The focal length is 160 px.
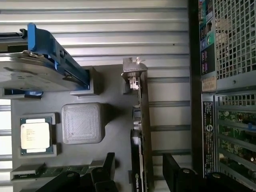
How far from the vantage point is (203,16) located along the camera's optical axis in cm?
22.8

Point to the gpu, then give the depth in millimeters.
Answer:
(143, 116), 173 millimeters

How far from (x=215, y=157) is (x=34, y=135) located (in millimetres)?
273

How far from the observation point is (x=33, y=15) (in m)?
0.264

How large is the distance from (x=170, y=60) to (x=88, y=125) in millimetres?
198

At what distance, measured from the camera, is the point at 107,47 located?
0.860ft

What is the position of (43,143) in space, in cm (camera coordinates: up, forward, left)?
(-6.7, 23.0, 12.5)

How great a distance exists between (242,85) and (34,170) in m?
0.279

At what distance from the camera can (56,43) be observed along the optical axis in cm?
11.2

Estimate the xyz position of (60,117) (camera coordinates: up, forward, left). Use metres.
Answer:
(-0.031, 0.248, 0.107)

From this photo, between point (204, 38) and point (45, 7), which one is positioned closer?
point (204, 38)

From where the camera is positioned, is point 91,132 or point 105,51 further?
point 105,51

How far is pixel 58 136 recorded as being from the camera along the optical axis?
0.245 m

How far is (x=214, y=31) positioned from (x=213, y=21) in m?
0.013

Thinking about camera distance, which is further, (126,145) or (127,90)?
(126,145)

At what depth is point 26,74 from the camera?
0.459ft

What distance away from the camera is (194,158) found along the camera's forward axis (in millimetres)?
236

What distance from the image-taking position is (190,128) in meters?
0.255
